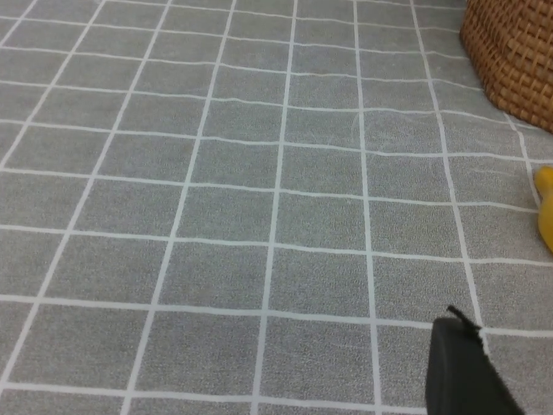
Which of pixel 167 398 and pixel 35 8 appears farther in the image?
pixel 35 8

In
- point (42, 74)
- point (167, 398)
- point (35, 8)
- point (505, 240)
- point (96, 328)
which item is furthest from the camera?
point (35, 8)

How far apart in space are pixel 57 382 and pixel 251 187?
5.11 inches

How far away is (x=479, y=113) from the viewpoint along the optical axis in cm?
34.8

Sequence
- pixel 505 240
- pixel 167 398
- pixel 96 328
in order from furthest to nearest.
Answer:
pixel 505 240, pixel 96 328, pixel 167 398

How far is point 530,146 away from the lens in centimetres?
32.5

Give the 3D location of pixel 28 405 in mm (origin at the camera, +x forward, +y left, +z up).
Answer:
(203, 89, -71)

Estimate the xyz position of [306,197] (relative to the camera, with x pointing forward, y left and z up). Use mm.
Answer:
(286, -15, 5)

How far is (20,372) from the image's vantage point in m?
0.212

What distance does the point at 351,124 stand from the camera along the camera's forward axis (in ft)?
1.100

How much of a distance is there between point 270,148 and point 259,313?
11.2 cm

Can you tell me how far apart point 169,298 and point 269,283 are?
43mm

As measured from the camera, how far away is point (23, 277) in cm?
24.4

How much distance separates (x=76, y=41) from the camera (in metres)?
0.387

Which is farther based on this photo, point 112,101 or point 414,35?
point 414,35

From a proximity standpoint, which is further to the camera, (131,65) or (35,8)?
(35,8)

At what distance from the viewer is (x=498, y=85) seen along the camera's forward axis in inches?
13.57

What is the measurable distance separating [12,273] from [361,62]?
10.17 inches

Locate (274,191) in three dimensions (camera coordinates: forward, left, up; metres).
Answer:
(0.289, 0.001, 0.008)

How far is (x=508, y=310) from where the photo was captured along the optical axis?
241 mm

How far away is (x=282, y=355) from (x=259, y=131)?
0.148 meters

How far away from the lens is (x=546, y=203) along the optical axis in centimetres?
26.7

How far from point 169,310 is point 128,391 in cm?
3.8
